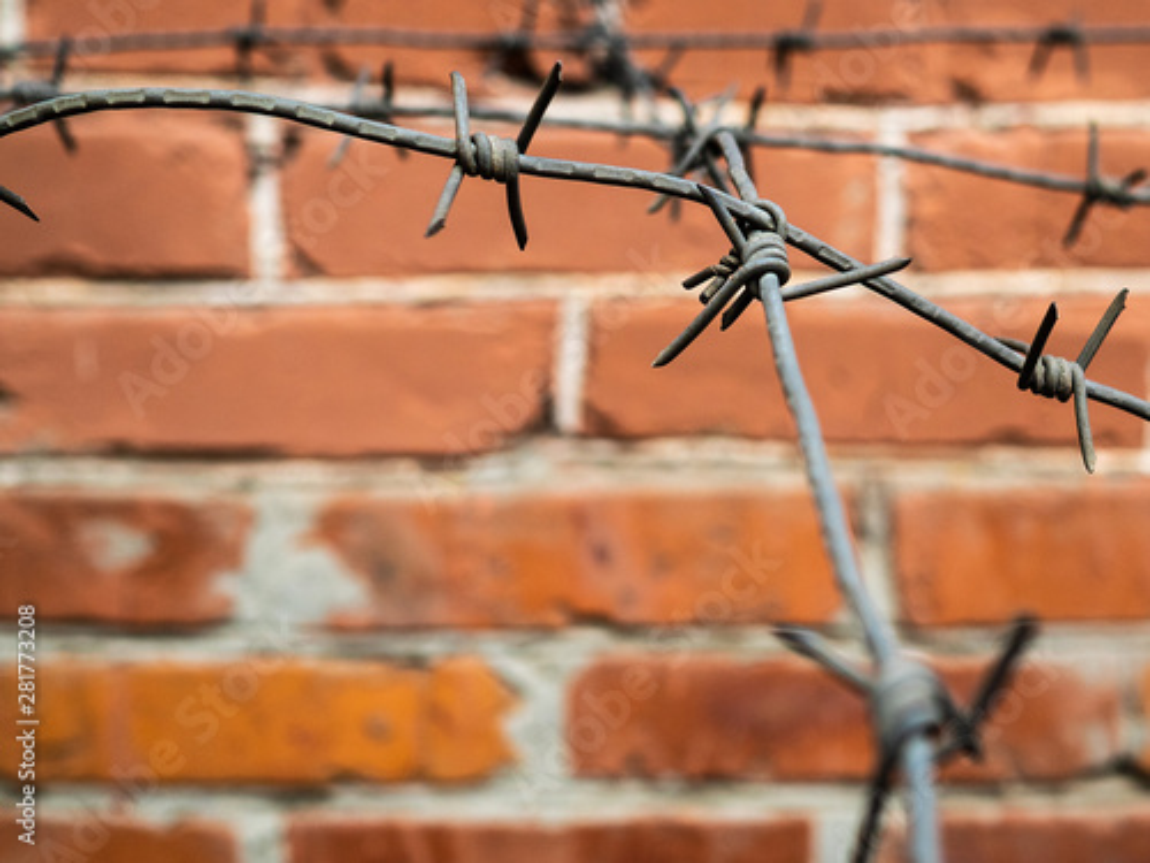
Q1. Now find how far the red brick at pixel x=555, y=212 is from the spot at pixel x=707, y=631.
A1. around 187 millimetres

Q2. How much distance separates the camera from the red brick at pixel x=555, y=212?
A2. around 611 millimetres

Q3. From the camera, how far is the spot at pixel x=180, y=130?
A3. around 606 millimetres

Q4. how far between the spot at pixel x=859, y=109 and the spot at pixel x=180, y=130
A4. around 285 millimetres

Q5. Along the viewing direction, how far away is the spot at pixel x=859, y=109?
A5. around 618 millimetres

